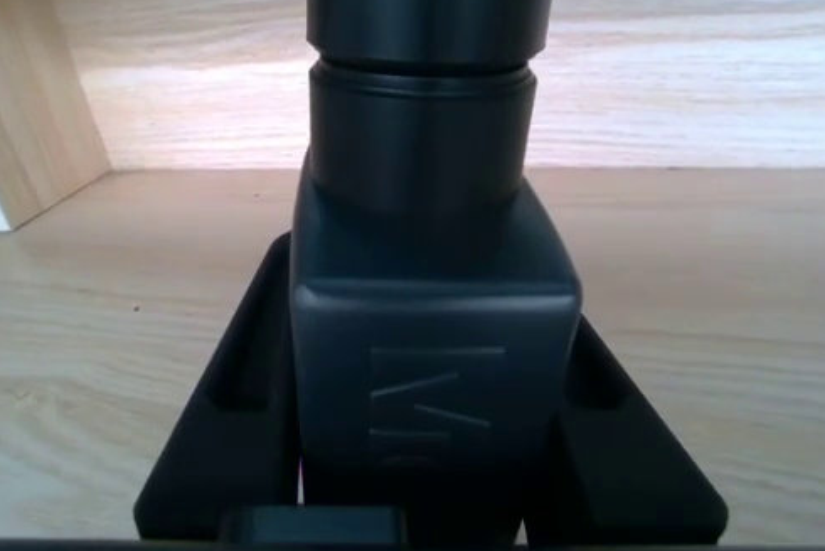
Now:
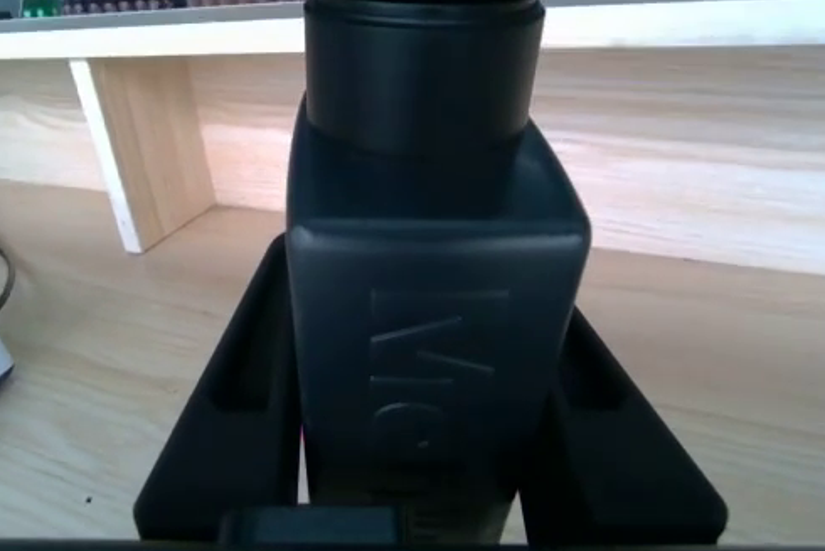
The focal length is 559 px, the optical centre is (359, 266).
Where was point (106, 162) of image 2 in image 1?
out of view
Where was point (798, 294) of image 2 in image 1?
[809, 189]
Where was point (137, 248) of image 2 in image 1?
[4, 225]
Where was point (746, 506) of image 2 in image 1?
[820, 454]
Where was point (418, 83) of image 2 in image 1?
on the gripper
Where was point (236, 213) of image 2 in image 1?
[138, 177]
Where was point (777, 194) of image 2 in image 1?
[773, 72]
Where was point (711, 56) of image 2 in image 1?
out of view
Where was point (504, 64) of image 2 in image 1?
on the gripper
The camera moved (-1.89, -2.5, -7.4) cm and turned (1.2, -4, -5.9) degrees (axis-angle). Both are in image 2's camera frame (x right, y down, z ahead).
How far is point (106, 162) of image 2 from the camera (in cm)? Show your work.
Match in image 1: out of view, so can't triangulate
Depth ≈ 40.7 cm
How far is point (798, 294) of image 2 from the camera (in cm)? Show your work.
Match in image 1: (809, 189)
Lens distortion: small
With the camera's turn undone = (809, 189) rotated by (-1.2, 4, 5.9) degrees = (882, 248)
Parallax in x = 882 - 798 = 84 px
Pixels from centre = 882 - 359 = 523 px
Depth = (focal length × move right - pixels from centre × move ahead) / parallax = (559 × (-1.89) - 523 × (-7.4)) / 84 = (-1056.51 - (-3870.2)) / 84 = 2813.69 / 84 = 33.5 cm
